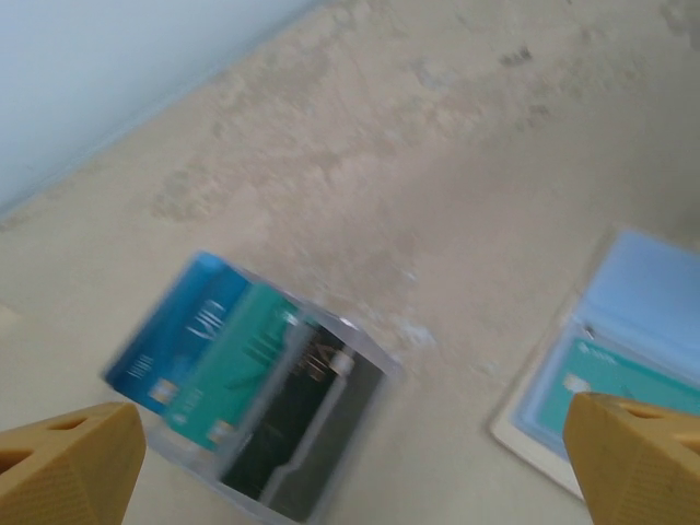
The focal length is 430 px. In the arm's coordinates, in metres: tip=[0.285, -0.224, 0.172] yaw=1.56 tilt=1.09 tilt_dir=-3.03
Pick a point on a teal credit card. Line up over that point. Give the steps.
Teal credit card: at (592, 369)
Where the gripper would land: (417, 498)
Gap right in the image ≈ 0.100 m
Gap up in the image ≈ 0.057 m
Image right, in the arm's axes = (cos(yaw), sin(yaw)) = (cos(1.56), sin(1.56)) = (0.011, 1.000)
Image up, in the arm's axes = (-sin(yaw), cos(yaw)) = (-1.000, 0.011)
Move = gap right × image right + gap up × image up = 0.100 × (0.011, 1.000) + 0.057 × (-1.000, 0.011) = (-0.056, 0.101) m
Target = tip + move = (0.285, -0.224) + (-0.056, 0.101) = (0.229, -0.123) m
Length of the move = √((-0.056)² + 0.101²) = 0.115 m
Lined up before moving (within 0.02 m)? 0.115 ≥ 0.02, so no
